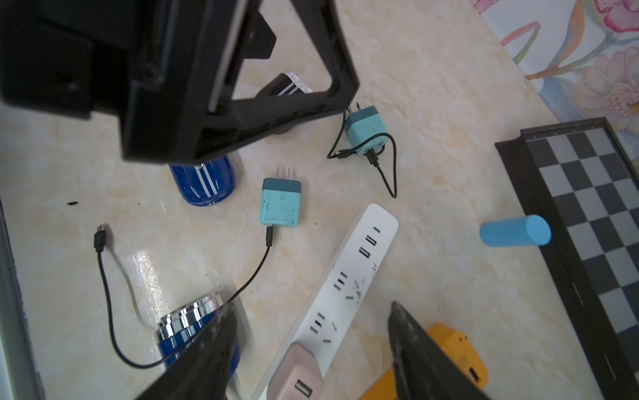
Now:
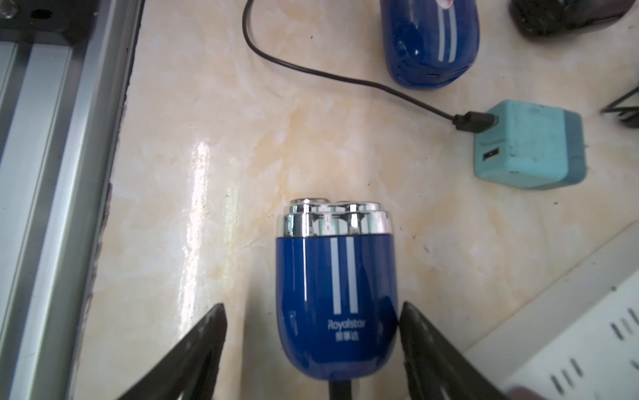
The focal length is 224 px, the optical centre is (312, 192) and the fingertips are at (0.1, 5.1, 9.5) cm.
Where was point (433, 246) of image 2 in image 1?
[255, 287]
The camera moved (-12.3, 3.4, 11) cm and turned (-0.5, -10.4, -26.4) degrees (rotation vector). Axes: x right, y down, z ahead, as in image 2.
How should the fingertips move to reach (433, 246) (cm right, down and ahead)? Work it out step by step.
Same point in image 1: (255, 287)
Lens distortion: small
Without the rotation = (255, 287) rotated by (0.5, 10.4, 26.4) degrees = (262, 256)
Parallax in x = 262 - 433 = -171 px
Pixels from centre = 262 - 312 = -50 px
Depth = (focal length · move right - pixels from centre · move ahead) / parallax = (224 · (-12.3) - (-50) · 11) / (-171) = (-2755.2 - (-550)) / (-171) = -2205.2 / (-171) = 12.9 cm
Right of the camera ≈ 7.0 cm
Down from the camera ≈ 2.9 cm
From the fingertips = (right, down, depth) - fingertips = (7.0, 2.9, 12.9) - (0.1, 5.1, 9.5) = (6.9, -2.2, 3.4) cm
Between the fingers? no
